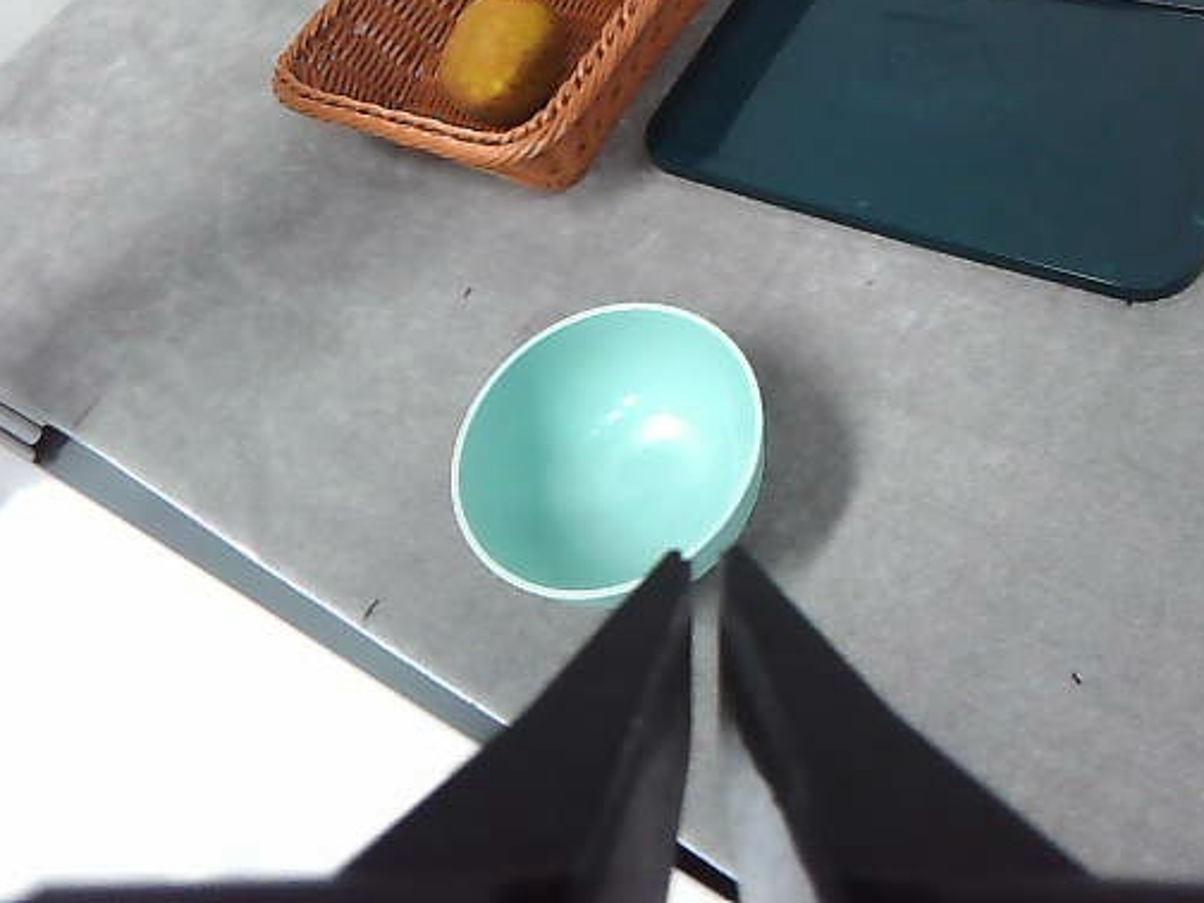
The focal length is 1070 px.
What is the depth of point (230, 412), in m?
0.53
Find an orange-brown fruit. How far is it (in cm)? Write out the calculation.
Pixel: (502, 48)
Opposite edges: (453, 105), (553, 5)
Span in pixels = √((553 − 453)² + (105 − 5)²) = 141 px
Actual span ≈ 7.2 cm
Depth = focal length × actual span ÷ span in pixels = 1070 × 7.2 ÷ 141 = 54.6 cm
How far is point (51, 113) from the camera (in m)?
0.72
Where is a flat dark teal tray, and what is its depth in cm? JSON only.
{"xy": [980, 113], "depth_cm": 49.1}
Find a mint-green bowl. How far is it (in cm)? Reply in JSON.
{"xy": [612, 450], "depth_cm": 44.4}
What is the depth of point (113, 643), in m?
0.47
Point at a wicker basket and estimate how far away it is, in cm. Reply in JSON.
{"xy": [397, 22], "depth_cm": 60.5}
